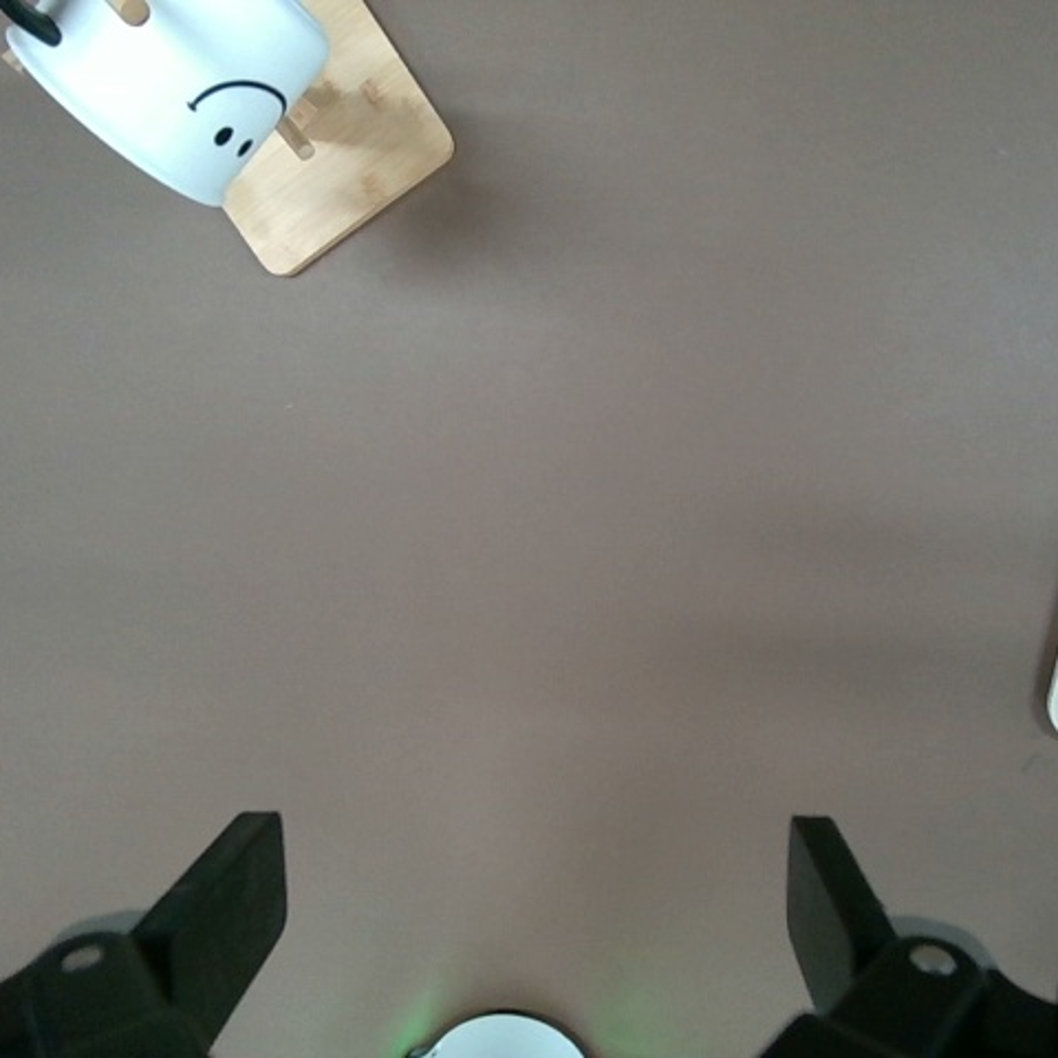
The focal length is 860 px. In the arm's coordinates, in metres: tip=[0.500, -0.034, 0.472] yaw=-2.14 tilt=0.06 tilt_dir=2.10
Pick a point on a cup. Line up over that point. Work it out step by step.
Cup: at (184, 89)
Spot straight below the gripper: (596, 530)
Gap right in the image ≈ -0.151 m
Gap up in the image ≈ 0.213 m
Image right, in the arm's axes = (cos(yaw), sin(yaw)) = (cos(-2.14), sin(-2.14)) = (-0.539, -0.842)
Image up, in the arm's axes = (-sin(yaw), cos(yaw)) = (0.842, -0.539)
Move = gap right · image right + gap up · image up = -0.151 · (-0.539, -0.842) + 0.213 · (0.842, -0.539) = (0.261, 0.012) m
New position = tip + move = (0.500, -0.034) + (0.261, 0.012) = (0.761, -0.022) m
Distance to move = √(0.261² + 0.012²) = 0.261 m
Lined up before moving (within 0.02 m)? 0.261 ≥ 0.02, so no
